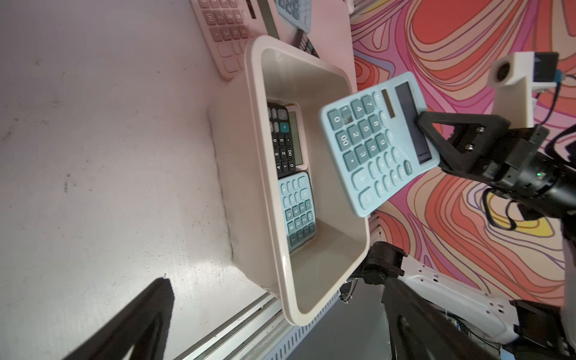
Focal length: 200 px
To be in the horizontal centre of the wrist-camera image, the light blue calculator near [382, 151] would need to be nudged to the left.
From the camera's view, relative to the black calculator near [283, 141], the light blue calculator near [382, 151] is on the right.
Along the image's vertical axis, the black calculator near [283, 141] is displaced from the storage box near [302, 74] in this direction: down.
